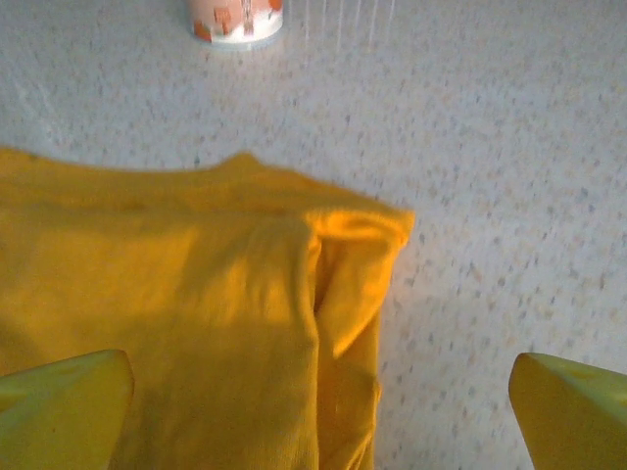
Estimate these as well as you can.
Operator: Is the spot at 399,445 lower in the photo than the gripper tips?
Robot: yes
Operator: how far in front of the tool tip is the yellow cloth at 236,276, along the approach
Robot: roughly 1.6 inches
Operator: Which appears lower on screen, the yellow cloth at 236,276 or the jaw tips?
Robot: the jaw tips
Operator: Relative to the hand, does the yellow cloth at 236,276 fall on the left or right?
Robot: left
